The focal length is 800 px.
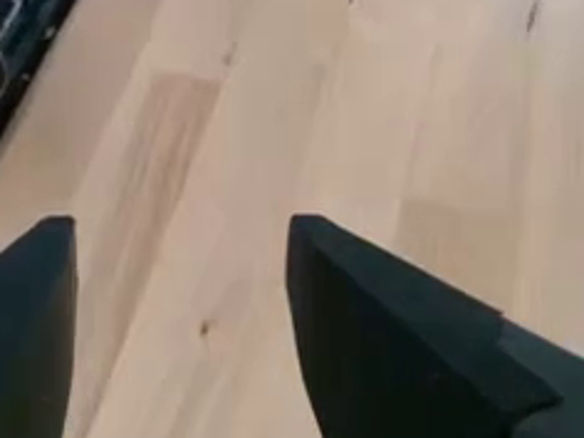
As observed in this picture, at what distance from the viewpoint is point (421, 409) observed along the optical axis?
0.257 ft

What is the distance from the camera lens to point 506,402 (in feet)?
0.22

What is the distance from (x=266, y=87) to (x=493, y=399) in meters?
0.34

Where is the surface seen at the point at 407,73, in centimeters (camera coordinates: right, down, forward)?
(5.4, -7.2, 41.0)

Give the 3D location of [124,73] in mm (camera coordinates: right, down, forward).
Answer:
(-85, -75, 403)

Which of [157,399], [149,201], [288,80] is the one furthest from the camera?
[288,80]

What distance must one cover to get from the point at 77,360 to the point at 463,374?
0.27 metres

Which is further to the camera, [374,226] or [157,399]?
[374,226]

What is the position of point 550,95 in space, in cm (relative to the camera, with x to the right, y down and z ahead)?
(11.7, -5.9, 40.8)

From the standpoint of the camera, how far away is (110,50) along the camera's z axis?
41.1 cm

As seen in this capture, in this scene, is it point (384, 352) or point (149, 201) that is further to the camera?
point (149, 201)

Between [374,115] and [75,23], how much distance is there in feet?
0.55

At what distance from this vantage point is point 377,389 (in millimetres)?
86

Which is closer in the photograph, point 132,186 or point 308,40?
point 132,186

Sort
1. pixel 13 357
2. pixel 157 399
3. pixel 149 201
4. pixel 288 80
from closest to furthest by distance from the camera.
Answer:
1. pixel 13 357
2. pixel 157 399
3. pixel 149 201
4. pixel 288 80

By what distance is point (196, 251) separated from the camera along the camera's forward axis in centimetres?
35.1

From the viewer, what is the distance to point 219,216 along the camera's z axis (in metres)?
0.36

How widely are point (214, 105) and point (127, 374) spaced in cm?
14.2

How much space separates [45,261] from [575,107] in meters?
0.36

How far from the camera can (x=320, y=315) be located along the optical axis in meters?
0.10

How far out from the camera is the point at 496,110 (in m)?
0.40

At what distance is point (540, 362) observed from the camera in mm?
75

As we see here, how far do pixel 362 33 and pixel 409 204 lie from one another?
0.10 meters
